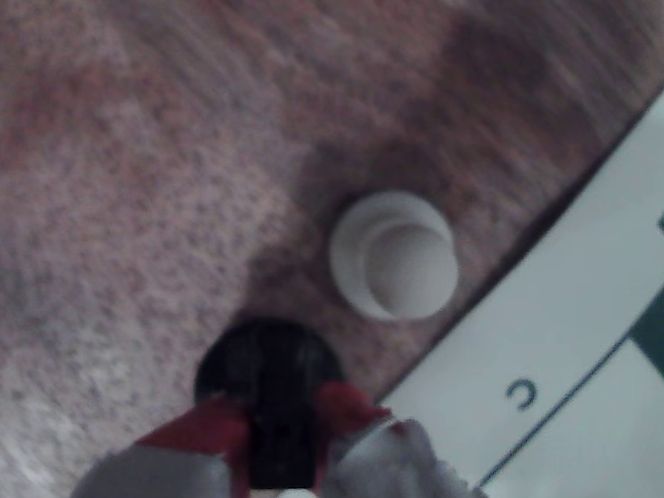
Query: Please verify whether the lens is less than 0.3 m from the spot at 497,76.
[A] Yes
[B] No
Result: [A]
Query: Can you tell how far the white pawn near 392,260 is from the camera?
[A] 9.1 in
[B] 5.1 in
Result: [B]
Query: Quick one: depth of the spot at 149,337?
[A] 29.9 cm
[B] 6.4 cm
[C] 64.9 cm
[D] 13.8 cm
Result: [D]
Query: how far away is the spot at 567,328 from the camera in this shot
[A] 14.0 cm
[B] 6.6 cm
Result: [A]
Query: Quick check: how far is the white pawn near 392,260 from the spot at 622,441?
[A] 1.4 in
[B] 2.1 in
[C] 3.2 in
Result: [B]
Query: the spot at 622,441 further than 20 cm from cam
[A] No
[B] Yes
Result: [A]
